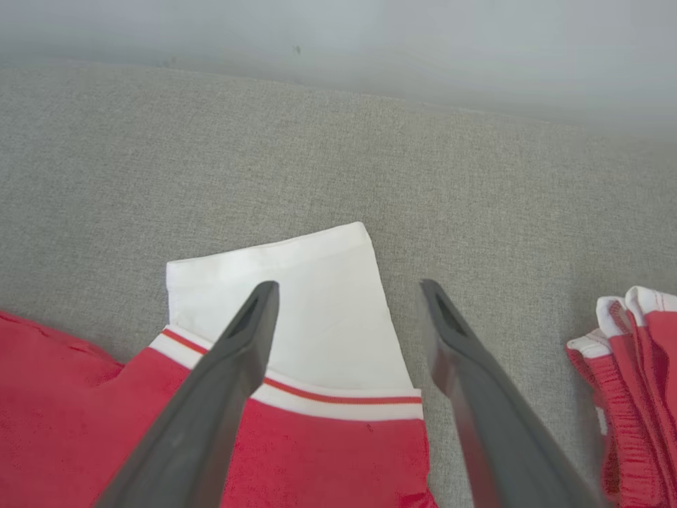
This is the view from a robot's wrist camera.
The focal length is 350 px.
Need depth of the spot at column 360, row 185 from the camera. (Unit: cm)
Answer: 26 cm
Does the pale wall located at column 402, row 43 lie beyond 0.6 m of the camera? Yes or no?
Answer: no
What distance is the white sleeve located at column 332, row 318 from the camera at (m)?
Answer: 0.22 m
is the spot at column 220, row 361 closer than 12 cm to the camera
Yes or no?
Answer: yes
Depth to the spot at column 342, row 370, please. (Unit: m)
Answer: 0.21 m
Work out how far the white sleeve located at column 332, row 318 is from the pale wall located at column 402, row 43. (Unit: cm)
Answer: 33 cm
